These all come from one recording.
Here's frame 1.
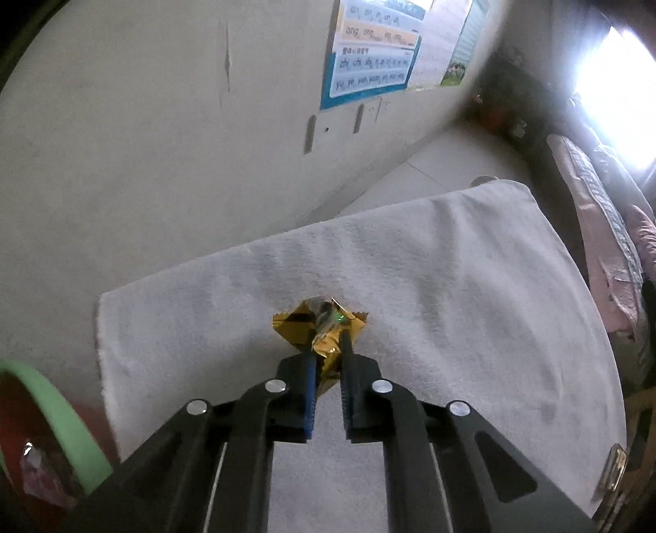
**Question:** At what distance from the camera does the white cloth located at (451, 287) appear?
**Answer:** 17.9 centimeters.

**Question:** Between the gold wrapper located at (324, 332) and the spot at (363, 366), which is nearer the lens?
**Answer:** I'd say the spot at (363, 366).

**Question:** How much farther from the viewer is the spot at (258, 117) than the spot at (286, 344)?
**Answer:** Something like 17.0 centimeters.

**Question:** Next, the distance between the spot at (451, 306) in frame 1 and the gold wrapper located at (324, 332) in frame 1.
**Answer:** Close to 10.9 centimeters.

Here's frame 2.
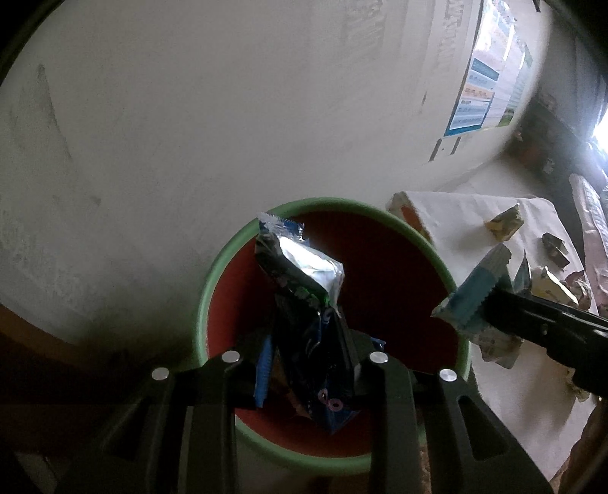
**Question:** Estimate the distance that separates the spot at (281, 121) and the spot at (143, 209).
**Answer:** About 20.4 centimeters apart.

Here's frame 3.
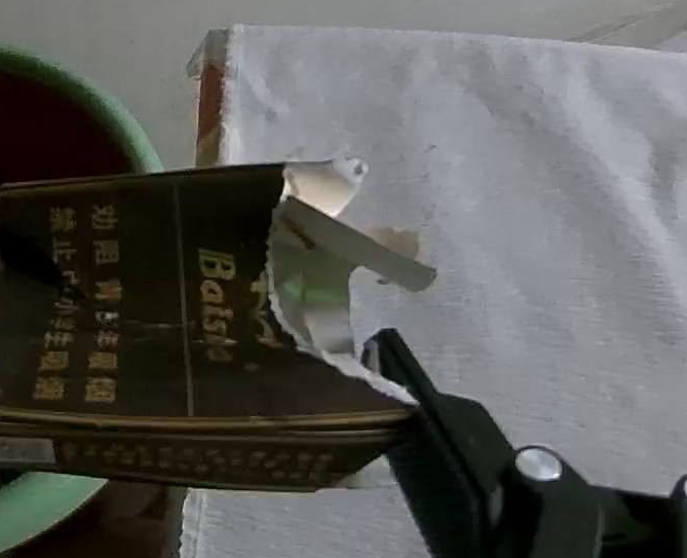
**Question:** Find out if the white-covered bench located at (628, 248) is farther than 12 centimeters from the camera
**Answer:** yes

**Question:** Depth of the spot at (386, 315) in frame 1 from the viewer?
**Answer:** 16.1 centimeters or so.

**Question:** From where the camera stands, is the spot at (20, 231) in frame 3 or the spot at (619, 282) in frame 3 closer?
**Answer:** The spot at (20, 231) in frame 3 is the nearer one.

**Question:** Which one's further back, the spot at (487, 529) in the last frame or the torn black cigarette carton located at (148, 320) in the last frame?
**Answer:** The torn black cigarette carton located at (148, 320) in the last frame, by depth.

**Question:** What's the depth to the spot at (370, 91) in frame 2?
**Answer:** Its depth is about 29.4 centimeters.

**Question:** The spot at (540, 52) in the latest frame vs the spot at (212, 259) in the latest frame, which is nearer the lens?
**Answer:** That would be the spot at (212, 259) in the latest frame.

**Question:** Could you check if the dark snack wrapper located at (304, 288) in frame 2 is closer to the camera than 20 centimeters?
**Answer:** yes

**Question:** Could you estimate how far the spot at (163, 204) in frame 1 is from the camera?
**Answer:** The depth is 27.7 centimeters.

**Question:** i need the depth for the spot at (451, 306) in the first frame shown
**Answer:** The spot at (451, 306) in the first frame shown sits about 17.1 centimeters away.

